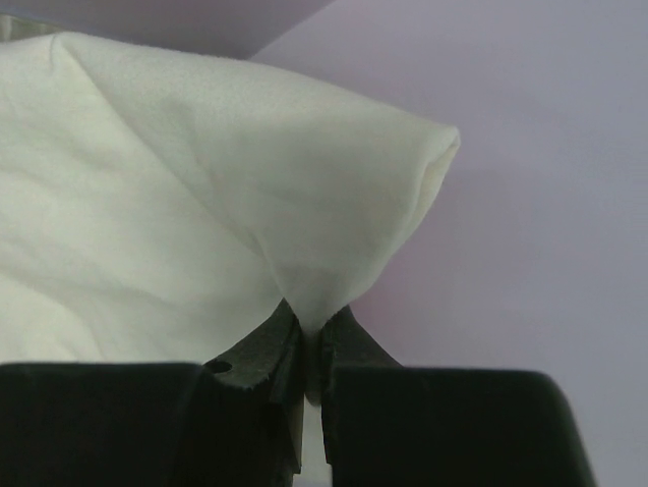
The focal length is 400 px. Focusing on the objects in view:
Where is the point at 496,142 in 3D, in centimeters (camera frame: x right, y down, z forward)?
(10.5, -6.1, 23.9)

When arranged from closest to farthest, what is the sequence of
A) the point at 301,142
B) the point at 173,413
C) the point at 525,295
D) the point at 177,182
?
the point at 173,413
the point at 301,142
the point at 177,182
the point at 525,295

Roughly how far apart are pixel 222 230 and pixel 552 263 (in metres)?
0.181

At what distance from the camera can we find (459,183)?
260 millimetres

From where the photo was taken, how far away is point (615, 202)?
0.198 metres

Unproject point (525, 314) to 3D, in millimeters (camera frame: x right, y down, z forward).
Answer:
(121, 42, 236)

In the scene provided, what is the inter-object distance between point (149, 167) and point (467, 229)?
0.626ft

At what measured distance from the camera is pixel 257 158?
0.503 ft

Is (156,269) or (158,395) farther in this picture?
(156,269)

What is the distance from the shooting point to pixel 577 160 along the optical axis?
208 millimetres

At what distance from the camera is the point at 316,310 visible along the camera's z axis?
114 mm

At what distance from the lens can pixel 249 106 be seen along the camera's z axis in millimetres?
148

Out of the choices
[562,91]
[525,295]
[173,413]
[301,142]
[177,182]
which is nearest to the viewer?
[173,413]

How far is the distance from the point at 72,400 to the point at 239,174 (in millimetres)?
133

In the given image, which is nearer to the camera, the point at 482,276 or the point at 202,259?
the point at 202,259

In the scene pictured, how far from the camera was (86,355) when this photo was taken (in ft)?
0.647

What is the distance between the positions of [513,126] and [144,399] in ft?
0.817

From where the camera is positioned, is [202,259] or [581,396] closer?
[202,259]

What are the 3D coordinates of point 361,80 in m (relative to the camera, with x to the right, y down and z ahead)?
(0.030, -0.128, 0.312)

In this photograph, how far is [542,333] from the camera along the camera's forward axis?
0.230m

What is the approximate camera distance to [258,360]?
0.255 ft

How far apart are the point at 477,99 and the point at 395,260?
0.125 meters

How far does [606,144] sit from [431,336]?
161 millimetres
